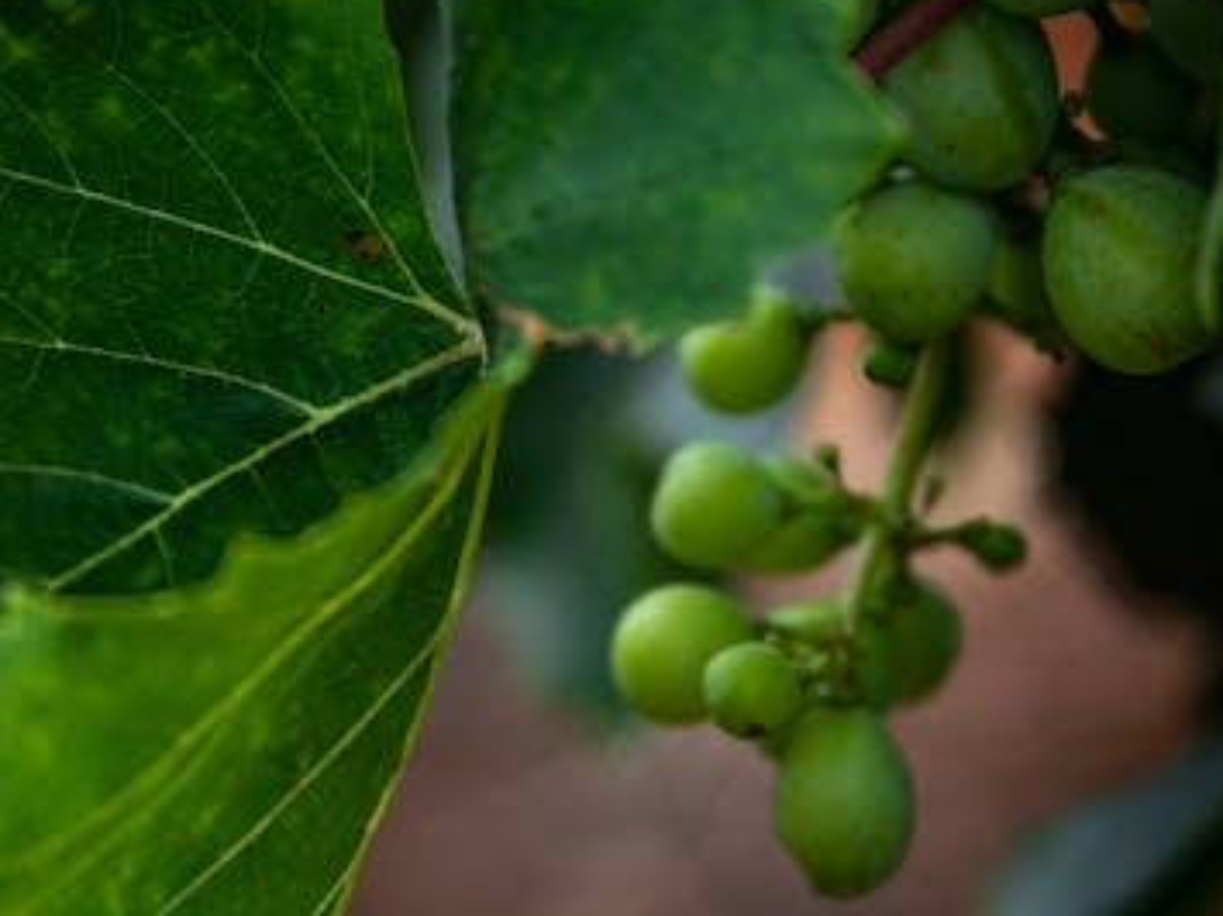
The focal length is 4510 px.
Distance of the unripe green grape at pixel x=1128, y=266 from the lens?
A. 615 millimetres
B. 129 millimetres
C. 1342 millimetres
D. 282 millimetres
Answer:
D. 282 millimetres
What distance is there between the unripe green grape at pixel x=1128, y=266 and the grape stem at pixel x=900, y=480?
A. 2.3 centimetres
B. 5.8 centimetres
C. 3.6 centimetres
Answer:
C. 3.6 centimetres
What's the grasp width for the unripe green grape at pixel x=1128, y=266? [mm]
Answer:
13 millimetres
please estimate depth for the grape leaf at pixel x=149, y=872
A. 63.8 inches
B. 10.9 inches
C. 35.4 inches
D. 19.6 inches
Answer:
B. 10.9 inches
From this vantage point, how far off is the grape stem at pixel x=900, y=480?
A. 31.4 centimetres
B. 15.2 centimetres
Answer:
A. 31.4 centimetres
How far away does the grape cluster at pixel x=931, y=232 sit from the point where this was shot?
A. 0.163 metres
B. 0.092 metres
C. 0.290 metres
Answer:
C. 0.290 metres
